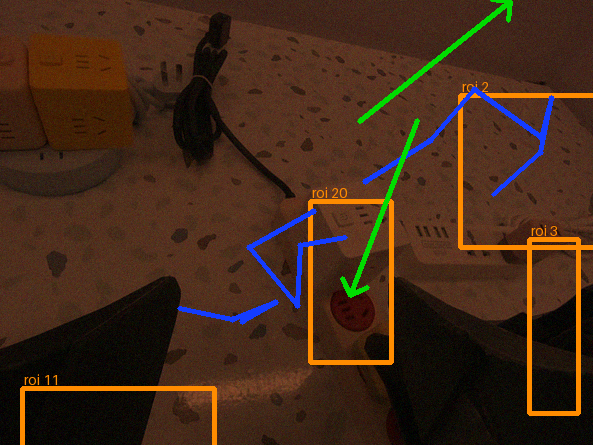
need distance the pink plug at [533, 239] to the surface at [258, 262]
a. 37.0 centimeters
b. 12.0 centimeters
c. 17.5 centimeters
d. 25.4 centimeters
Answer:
d
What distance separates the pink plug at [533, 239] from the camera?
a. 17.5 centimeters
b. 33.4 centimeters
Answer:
b
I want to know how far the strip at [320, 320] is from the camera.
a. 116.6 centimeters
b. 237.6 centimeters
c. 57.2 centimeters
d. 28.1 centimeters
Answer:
d
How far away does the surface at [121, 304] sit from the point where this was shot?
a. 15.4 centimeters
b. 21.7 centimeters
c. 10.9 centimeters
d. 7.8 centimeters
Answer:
c
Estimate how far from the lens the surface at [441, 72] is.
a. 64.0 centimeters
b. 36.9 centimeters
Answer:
a
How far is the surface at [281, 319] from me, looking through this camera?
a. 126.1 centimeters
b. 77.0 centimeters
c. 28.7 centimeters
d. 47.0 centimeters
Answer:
c
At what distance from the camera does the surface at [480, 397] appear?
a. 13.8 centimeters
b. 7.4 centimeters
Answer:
b
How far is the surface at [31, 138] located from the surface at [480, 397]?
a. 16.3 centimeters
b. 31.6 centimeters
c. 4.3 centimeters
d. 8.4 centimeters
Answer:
b
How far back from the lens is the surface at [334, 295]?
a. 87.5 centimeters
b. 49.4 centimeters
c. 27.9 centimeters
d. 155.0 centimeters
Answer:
c
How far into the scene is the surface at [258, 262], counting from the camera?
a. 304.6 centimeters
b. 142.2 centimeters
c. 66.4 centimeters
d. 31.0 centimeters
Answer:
d
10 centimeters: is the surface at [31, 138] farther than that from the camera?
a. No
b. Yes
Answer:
b
